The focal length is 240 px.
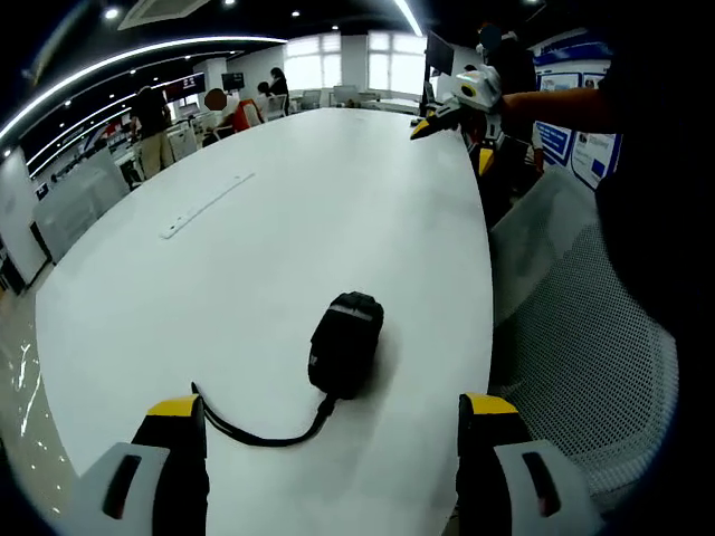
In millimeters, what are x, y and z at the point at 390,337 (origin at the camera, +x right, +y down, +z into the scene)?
(50, 58, 246)

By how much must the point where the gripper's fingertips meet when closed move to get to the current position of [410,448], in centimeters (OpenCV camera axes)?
(5.7, 9.1, 5.5)

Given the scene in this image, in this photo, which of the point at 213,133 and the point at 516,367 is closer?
the point at 516,367

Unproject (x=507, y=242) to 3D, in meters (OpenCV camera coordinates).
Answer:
(0.280, -0.069, 0.330)

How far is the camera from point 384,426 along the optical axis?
186 mm

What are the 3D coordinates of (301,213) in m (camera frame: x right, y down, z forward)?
(-0.075, -0.123, 0.402)

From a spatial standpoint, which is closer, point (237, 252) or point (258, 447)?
point (258, 447)

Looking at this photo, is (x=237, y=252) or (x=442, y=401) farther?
(x=237, y=252)

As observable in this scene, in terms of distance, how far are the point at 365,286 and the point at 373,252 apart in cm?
6.3

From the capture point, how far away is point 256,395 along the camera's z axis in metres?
0.206

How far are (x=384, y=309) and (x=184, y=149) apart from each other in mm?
3645

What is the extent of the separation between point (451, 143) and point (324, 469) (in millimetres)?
1069

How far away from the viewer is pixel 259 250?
342 mm

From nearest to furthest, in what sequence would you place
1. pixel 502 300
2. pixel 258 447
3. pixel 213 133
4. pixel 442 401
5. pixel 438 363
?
pixel 258 447 < pixel 442 401 < pixel 438 363 < pixel 502 300 < pixel 213 133

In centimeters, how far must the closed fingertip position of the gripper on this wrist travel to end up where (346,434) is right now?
10.3

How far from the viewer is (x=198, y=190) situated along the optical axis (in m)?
0.519

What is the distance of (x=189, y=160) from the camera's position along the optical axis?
2.496 feet

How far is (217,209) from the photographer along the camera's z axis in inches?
17.13

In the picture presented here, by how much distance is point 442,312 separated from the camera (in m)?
0.264

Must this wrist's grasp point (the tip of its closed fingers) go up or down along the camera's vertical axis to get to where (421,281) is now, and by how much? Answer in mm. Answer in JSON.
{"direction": "up", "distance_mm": 60}

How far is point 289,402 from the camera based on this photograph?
0.665ft

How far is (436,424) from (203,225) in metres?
0.492

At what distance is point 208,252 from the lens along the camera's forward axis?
13.57 inches

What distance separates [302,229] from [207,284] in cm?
17.2

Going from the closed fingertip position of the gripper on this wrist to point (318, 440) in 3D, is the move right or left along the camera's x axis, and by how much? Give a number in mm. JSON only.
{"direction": "left", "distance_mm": 26}

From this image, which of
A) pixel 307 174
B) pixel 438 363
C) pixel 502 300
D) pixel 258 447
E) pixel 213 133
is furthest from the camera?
pixel 213 133

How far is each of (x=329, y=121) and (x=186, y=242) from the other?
100.3cm
